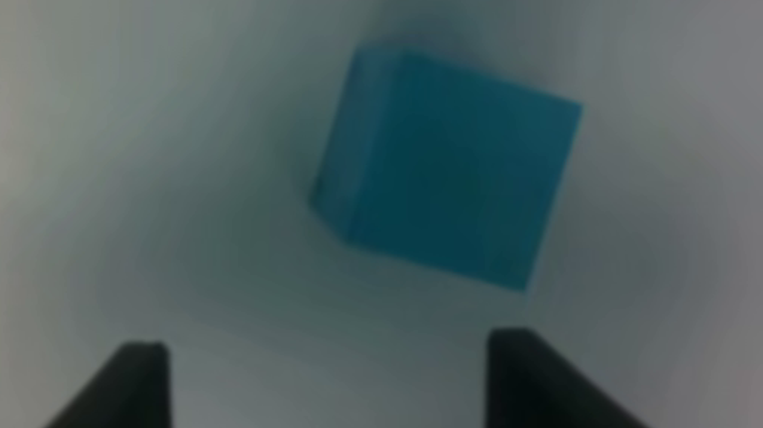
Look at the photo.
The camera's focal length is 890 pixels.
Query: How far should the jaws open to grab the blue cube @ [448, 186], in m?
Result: ~0.053 m
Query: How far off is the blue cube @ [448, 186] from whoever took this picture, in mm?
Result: ~176 mm
